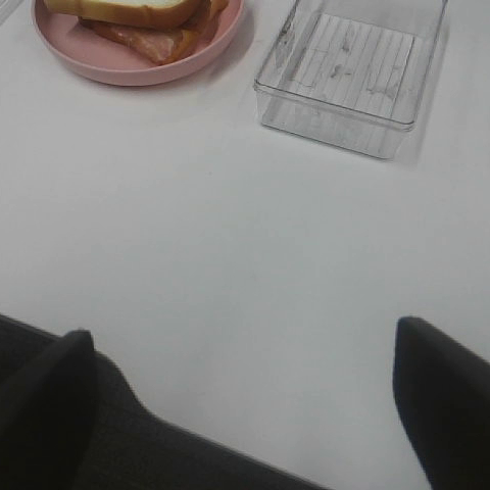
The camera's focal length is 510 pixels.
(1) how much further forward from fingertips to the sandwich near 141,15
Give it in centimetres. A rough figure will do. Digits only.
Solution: 40
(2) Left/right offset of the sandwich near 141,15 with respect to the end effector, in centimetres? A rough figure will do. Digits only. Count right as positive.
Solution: -8
